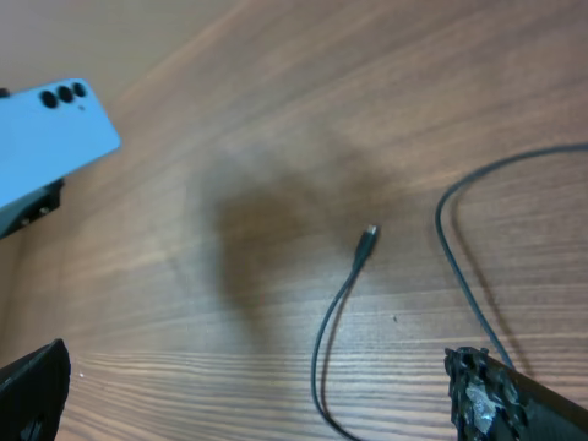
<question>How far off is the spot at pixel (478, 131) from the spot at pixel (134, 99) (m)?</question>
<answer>0.637</answer>
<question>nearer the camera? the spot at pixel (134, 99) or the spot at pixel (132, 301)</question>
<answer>spot at pixel (132, 301)</answer>
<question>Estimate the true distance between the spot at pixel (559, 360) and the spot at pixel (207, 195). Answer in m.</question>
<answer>0.398</answer>
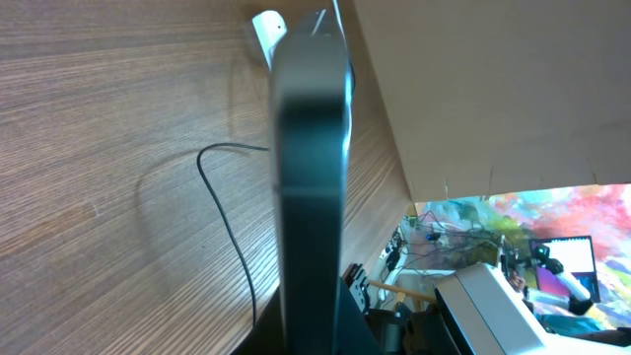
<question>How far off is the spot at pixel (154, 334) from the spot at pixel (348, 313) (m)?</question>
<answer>0.374</answer>
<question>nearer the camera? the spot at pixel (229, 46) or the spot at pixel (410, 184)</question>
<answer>spot at pixel (229, 46)</answer>
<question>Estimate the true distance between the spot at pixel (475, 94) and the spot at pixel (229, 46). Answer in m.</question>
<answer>0.599</answer>
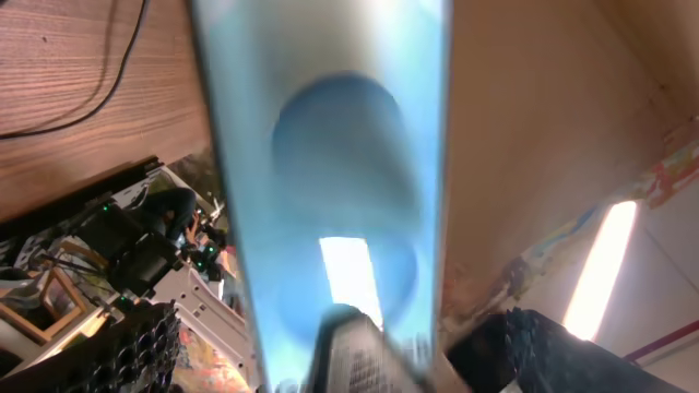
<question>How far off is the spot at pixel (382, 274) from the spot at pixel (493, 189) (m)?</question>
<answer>0.831</answer>
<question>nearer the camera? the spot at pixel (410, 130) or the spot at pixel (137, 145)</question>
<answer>spot at pixel (410, 130)</answer>
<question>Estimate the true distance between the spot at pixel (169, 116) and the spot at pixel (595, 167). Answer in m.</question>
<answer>0.894</answer>
